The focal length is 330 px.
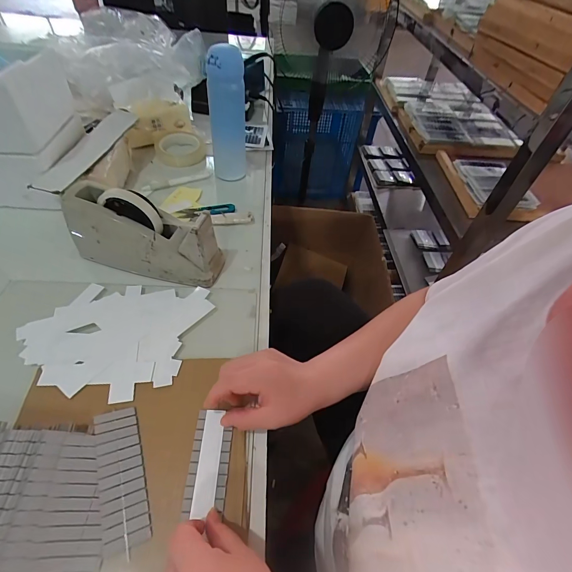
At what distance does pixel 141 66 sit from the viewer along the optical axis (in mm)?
773

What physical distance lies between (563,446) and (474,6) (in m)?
1.521

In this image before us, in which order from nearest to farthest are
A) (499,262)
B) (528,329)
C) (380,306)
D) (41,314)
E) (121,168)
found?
(528,329) < (499,262) < (41,314) < (121,168) < (380,306)

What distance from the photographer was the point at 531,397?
20.4 centimetres

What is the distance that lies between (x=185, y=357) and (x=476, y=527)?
0.331 m

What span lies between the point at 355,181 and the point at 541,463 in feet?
5.586

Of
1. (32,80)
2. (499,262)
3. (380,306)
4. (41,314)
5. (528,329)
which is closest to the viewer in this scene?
(528,329)

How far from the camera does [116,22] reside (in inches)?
40.66

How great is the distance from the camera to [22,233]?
603 mm

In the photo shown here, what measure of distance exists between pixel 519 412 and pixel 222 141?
655mm

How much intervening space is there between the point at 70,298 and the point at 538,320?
0.522 m

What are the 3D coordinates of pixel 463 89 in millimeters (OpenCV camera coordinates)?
(707, -783, 1315)

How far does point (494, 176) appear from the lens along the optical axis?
0.856m

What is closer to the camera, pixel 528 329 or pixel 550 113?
pixel 528 329

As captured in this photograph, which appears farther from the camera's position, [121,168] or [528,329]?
[121,168]

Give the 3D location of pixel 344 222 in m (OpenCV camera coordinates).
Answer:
(0.188, -0.205, 1.072)

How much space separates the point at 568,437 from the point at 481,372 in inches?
2.47

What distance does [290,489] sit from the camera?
96.1 centimetres

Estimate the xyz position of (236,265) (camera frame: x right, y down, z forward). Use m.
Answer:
(-0.080, -0.033, 0.529)

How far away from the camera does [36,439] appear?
31.5 cm

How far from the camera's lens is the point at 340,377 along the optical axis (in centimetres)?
36.1

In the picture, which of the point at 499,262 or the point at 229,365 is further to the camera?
the point at 229,365

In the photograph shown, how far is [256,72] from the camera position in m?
0.847
